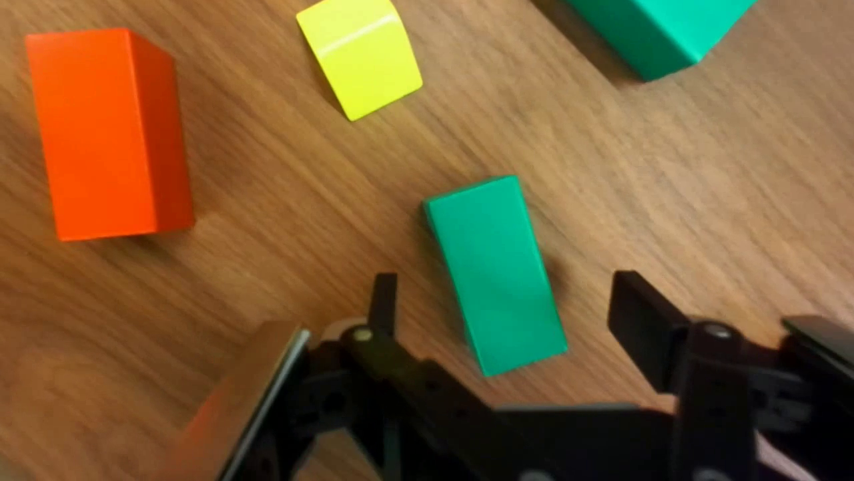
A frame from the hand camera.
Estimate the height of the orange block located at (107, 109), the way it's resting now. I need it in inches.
1.4 inches
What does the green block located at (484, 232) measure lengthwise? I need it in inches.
2.5 inches
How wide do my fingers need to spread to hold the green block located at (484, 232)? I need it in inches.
1.2 inches
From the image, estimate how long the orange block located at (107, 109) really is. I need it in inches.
2.4 inches
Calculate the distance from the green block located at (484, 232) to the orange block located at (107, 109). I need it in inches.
4.8 inches
